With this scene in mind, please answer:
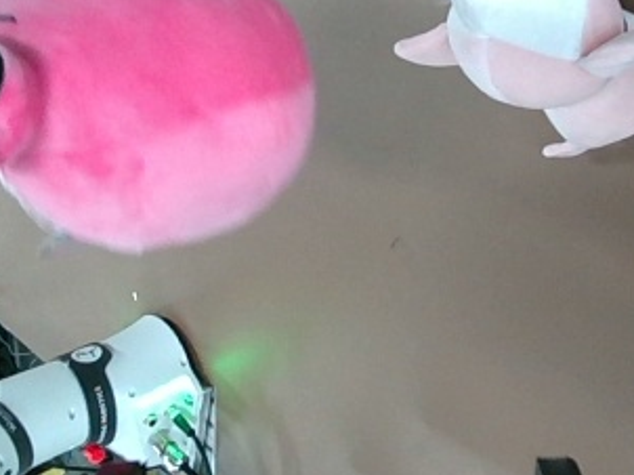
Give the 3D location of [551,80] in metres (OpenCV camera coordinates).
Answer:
(0.136, -0.090, 0.456)

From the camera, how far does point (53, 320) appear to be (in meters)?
1.451

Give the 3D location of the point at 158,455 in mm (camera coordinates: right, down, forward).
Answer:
(-205, 284, 1111)

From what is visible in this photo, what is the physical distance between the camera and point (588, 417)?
0.672m

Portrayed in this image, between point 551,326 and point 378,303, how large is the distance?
20.2 cm

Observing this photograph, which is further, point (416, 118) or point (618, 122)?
point (416, 118)

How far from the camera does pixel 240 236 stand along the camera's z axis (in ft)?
3.216

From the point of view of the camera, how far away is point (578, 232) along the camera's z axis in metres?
0.636

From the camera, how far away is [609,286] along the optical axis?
0.627 metres

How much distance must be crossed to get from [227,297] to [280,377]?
0.121 m

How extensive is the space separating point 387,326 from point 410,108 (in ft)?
0.751

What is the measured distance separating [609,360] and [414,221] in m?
0.221

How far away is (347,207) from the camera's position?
0.829 m

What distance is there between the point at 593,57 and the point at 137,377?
2.604 ft

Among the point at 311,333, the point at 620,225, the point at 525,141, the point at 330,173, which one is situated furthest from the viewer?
the point at 311,333

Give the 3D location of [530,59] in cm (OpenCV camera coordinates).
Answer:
(12.2, -10.1, 45.0)

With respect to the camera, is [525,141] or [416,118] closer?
[525,141]

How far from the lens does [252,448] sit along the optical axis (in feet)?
3.519

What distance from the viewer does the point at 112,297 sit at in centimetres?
126.6

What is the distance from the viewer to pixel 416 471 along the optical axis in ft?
2.791

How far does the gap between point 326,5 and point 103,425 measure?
597mm

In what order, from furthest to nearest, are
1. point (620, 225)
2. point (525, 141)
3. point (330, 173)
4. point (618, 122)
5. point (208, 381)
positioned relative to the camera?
point (208, 381) > point (330, 173) > point (525, 141) > point (620, 225) > point (618, 122)
